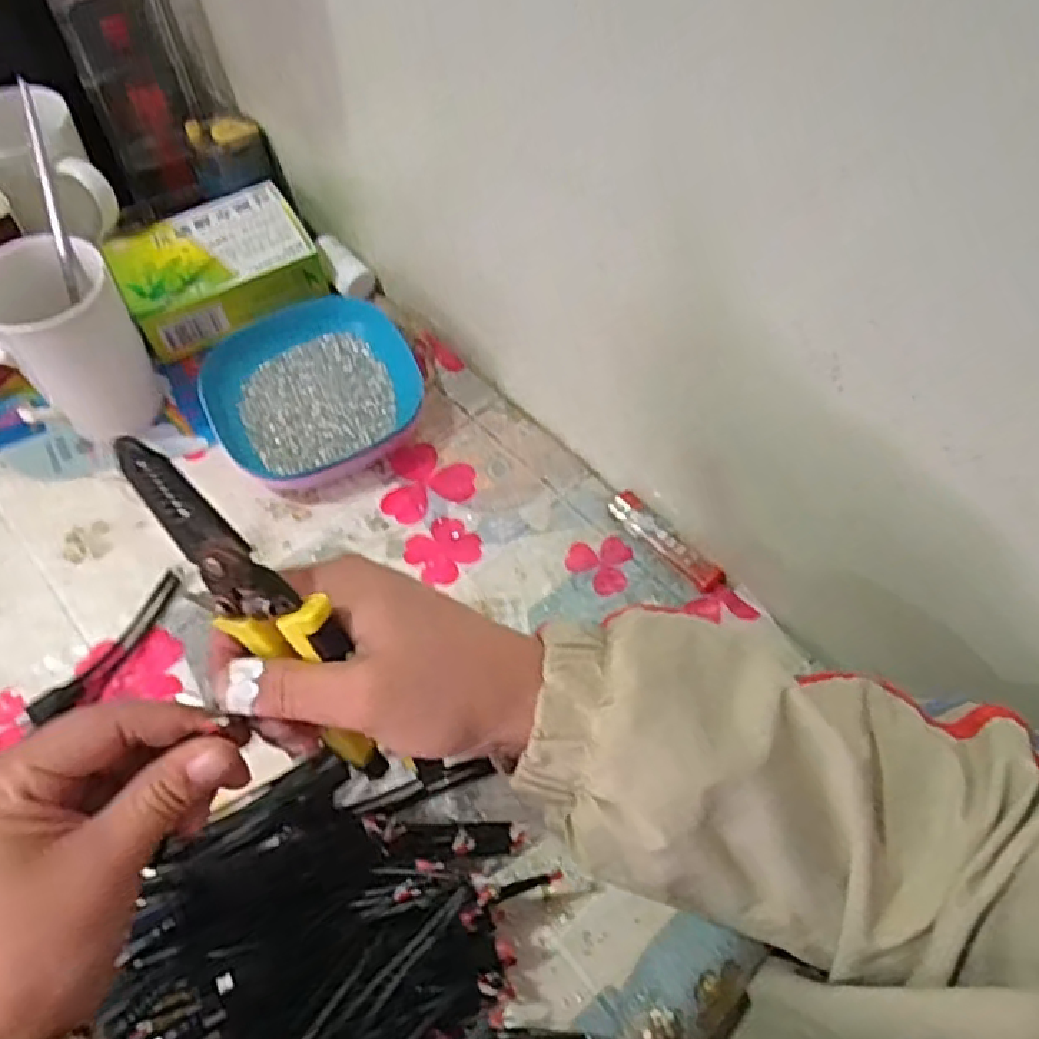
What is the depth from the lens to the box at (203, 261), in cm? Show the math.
Edge pixels: (130, 313), (309, 233)
Physical size across the line of sight ~ 14.7 cm
Size in pixels = sqrt((309 - 130)**2 + (313 - 233)**2) = 196 px
Focal length ~ 820 px
Depth = focal length * physical size / size in pixels = 820 * 14.7 / 196 = 61.5 cm
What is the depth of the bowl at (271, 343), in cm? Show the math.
Edge pixels: (214, 437), (412, 350)
Physical size across the line of sight ~ 15.1 cm
Size in pixels = sqrt((412 - 214)**2 + (437 - 350)**2) = 216 px
Depth = focal length * physical size / size in pixels = 820 * 15.1 / 216 = 57.3 cm
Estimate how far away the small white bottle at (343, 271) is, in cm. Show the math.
Edge pixels: (316, 239), (374, 296)
Physical size across the line of sight ~ 6.2 cm
Size in pixels = sqrt((374 - 316)**2 + (296 - 239)**2) = 81 px
Depth = focal length * physical size / size in pixels = 820 * 6.2 / 81 = 62.8 cm
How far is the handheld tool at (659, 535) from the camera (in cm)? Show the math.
Edge pixels: (612, 496), (717, 588)
Physical size across the line of sight ~ 9.0 cm
Size in pixels = sqrt((717 - 612)**2 + (588 - 496)**2) = 140 px
Depth = focal length * physical size / size in pixels = 820 * 9.0 / 140 = 52.7 cm
